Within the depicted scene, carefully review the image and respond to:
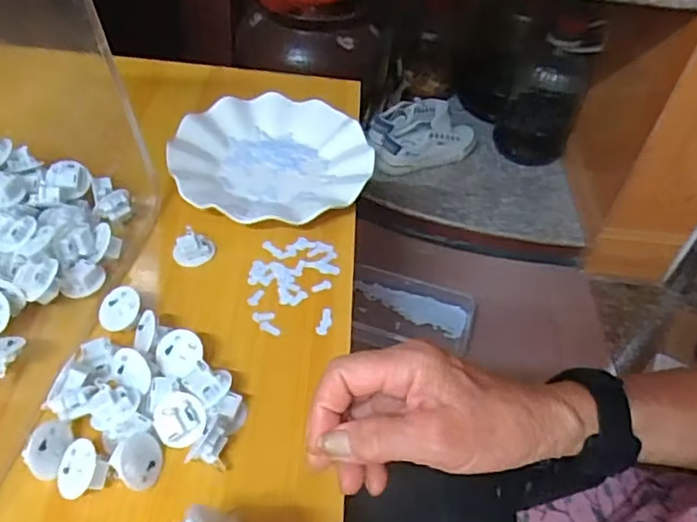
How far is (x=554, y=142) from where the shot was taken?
4.405 feet

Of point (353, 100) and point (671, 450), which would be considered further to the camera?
point (353, 100)

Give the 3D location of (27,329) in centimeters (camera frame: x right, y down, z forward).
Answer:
(-22.8, 4.9, 43.3)

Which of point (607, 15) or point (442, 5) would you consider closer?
point (442, 5)

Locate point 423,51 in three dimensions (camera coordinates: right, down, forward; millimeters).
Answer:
(180, -504, 1463)

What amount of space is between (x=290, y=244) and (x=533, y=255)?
0.843 m

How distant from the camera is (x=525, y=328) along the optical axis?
126.0 centimetres

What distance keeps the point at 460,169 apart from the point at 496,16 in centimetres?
33.0

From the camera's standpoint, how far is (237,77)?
71.2 cm

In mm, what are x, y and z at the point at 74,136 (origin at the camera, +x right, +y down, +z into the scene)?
(-235, -107, 523)

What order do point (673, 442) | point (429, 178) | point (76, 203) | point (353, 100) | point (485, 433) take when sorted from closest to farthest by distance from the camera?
1. point (485, 433)
2. point (673, 442)
3. point (76, 203)
4. point (353, 100)
5. point (429, 178)

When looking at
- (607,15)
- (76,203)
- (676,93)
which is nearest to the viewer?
(76,203)

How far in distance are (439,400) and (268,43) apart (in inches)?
43.88

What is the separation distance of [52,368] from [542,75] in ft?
3.652

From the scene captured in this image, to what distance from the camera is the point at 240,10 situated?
4.126ft

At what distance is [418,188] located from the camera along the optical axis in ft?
4.293

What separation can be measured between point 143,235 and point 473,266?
876 millimetres

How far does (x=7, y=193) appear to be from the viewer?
0.451 metres

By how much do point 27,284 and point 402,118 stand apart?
1.053 m

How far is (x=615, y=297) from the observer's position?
1205mm

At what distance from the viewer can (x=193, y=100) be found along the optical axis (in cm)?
70.8

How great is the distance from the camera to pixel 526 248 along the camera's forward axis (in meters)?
1.247

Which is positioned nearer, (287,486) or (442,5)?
(287,486)
